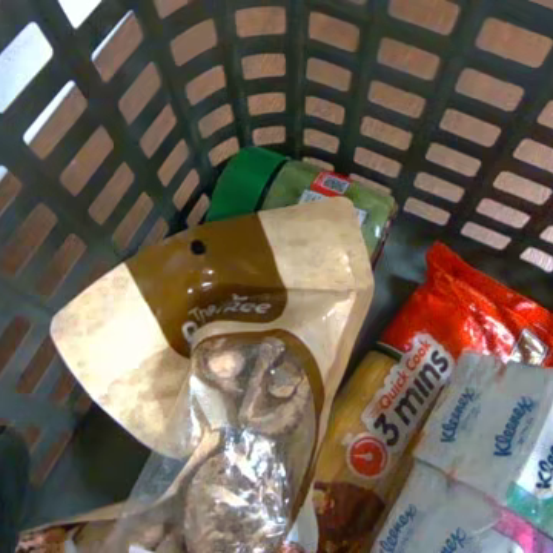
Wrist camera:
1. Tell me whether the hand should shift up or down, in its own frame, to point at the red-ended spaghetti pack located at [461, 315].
down
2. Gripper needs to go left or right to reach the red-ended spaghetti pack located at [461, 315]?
right
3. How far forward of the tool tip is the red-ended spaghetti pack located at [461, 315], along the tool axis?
around 15.5 centimeters
